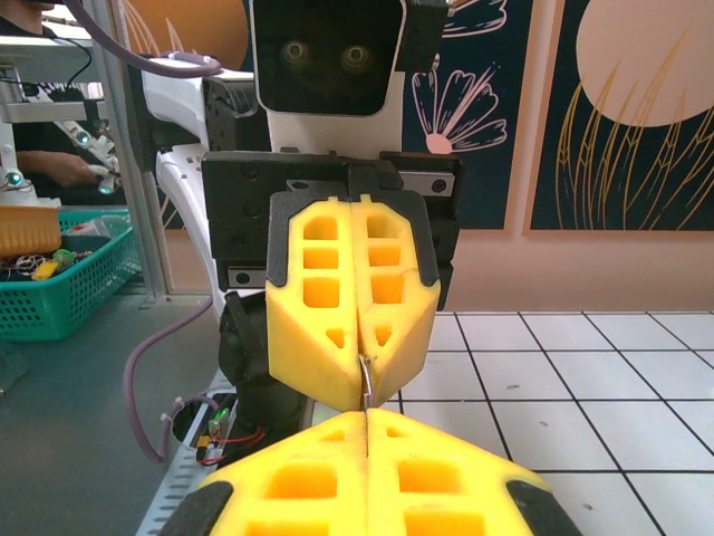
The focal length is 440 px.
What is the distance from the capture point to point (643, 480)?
0.40 meters

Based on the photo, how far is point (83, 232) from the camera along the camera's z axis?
76.8 cm

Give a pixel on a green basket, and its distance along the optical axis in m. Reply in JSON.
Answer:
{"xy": [61, 279], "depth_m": 0.572}

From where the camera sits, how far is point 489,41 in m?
0.61

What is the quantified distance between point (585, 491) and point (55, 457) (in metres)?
0.50

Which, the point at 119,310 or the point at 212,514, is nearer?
the point at 212,514

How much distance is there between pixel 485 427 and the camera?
1.521 ft

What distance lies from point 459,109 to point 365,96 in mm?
551

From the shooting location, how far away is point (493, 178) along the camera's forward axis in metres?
0.69

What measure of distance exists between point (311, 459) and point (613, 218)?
0.77 m

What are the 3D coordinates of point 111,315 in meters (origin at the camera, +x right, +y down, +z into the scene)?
(-0.386, 0.067, 0.687)

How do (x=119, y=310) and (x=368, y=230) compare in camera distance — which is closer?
(x=368, y=230)

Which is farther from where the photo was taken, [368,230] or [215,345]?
[215,345]

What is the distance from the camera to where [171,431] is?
46.0cm

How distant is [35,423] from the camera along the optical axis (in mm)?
471

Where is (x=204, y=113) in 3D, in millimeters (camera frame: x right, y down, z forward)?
(-107, -112, 309)

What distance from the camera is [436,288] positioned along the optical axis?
129 millimetres

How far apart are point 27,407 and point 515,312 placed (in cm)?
66.1
